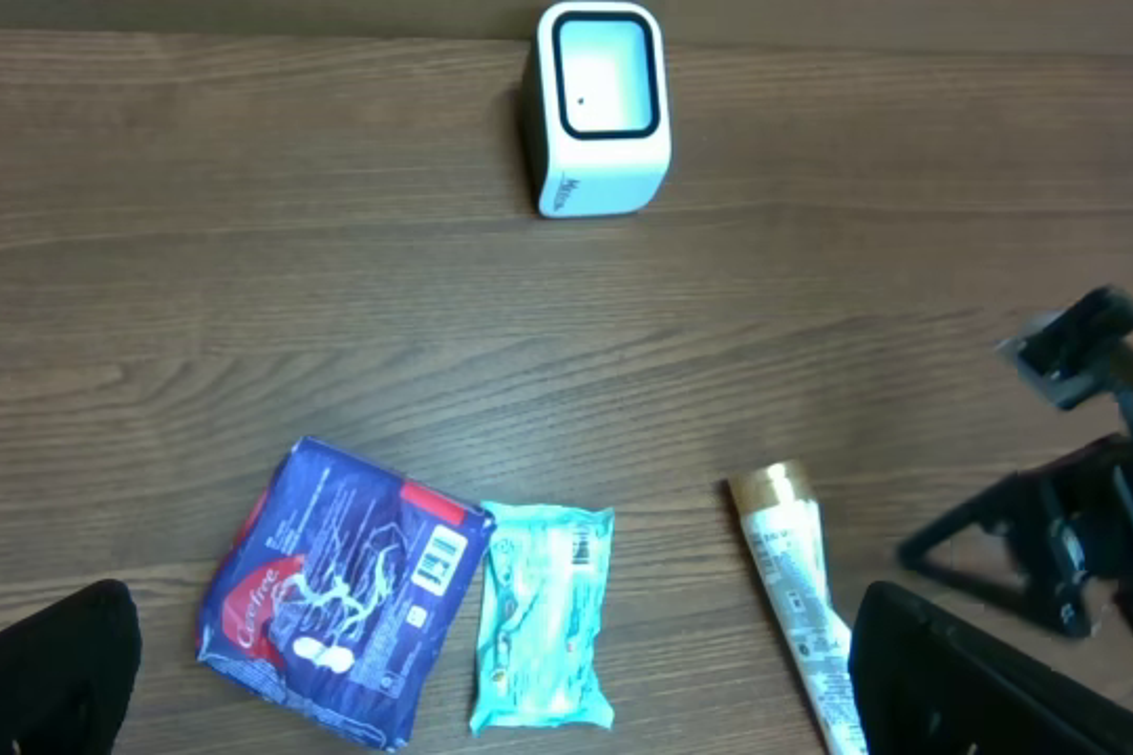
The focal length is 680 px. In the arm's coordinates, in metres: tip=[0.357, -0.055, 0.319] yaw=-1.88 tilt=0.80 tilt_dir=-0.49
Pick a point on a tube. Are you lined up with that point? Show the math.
Tube: pixel (796, 598)
Spot straight below the gripper: (380, 612)
Error right in the picture: about 0.253 m
Error up in the picture: about 0.010 m
Picture right, in the arm's axes = (cos(yaw), sin(yaw)) = (cos(-1.88), sin(-1.88)) = (-0.304, -0.953)
Picture up, in the arm's axes = (-sin(yaw), cos(yaw)) = (0.953, -0.304)
Move = error right * picture right + error up * picture up = 0.253 * (-0.304, -0.953) + 0.010 * (0.953, -0.304) = (-0.067, -0.244) m
New position = tip + move = (0.357, -0.055) + (-0.067, -0.244) = (0.290, -0.299) m
Length of the move = sqrt((-0.067)^2 + (-0.244)^2) = 0.253 m
Lined up (within 0.02 m)? 0.253 >= 0.02, so no
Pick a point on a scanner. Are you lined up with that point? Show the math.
Scanner: pixel (603, 110)
Spot straight below the gripper: (380, 612)
Error right in the picture: about 0.126 m
Error up in the picture: about 0.318 m
Picture right, in the arm's axes = (cos(yaw), sin(yaw)) = (cos(-1.88), sin(-1.88)) = (-0.304, -0.953)
Picture up, in the arm's axes = (-sin(yaw), cos(yaw)) = (0.953, -0.304)
Move = error right * picture right + error up * picture up = 0.126 * (-0.304, -0.953) + 0.318 * (0.953, -0.304) = (0.265, -0.217) m
New position = tip + move = (0.357, -0.055) + (0.265, -0.217) = (0.622, -0.272) m
Length of the move = sqrt(0.265^2 + (-0.217)^2) = 0.343 m
Lined up (within 0.02 m)? 0.343 >= 0.02, so no
